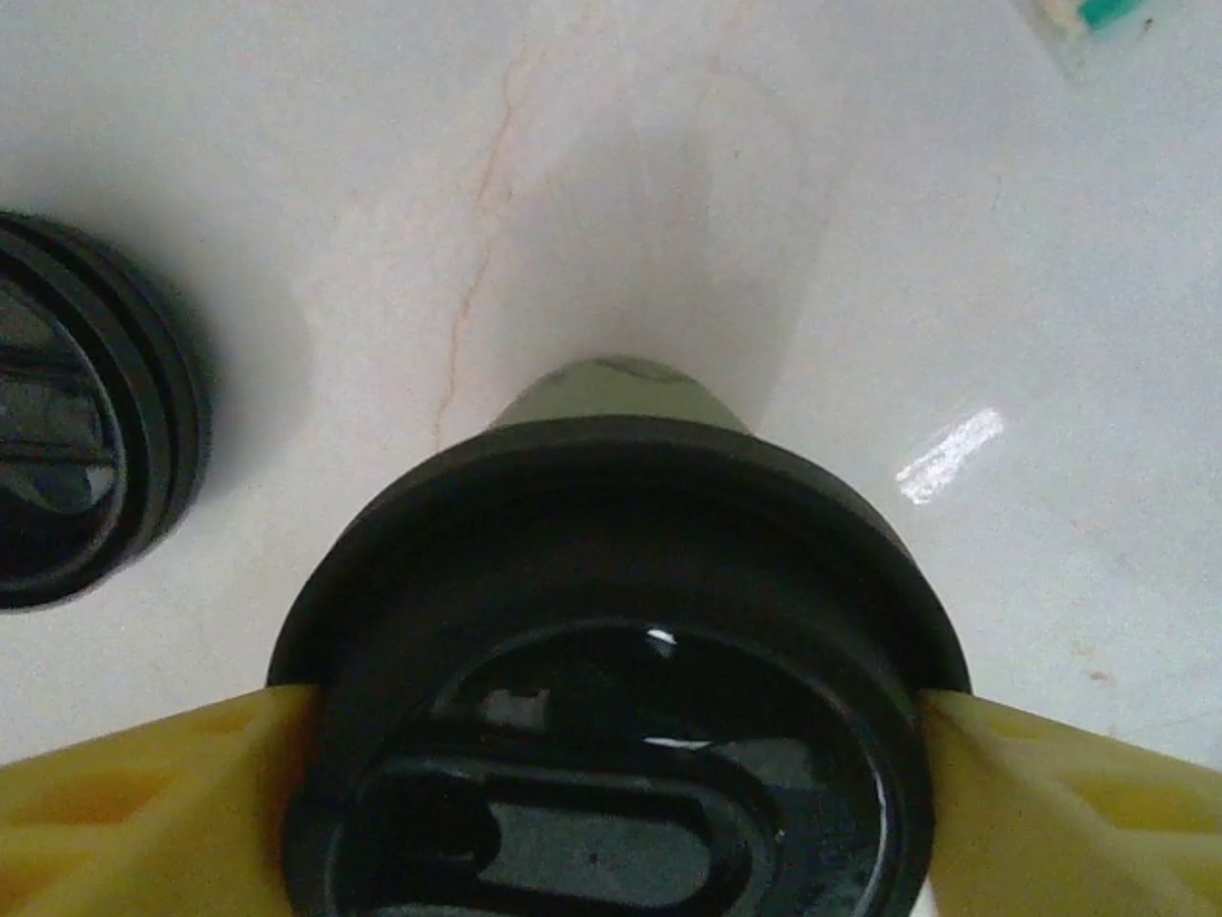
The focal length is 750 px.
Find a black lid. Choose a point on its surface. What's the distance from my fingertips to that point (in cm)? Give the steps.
Where the fingertips would meet: pixel (618, 726), depth ~ 9.4 cm
Black lid: pixel (104, 428), depth ~ 17.0 cm
Forward = object depth - fingertip depth = 17.0 - 9.4 = 7.6 cm
Right of the fingertips ~ -11.6 cm
Down from the fingertips ~ -4.0 cm
Straight-line distance = sqrt(forward**2 + right**2 + down**2) = sqrt(7.6**2 + (-11.6)**2 + (-4.0)**2) = 14.4 cm
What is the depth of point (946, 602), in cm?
20.8
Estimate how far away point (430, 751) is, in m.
0.080
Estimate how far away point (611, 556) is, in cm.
7.8
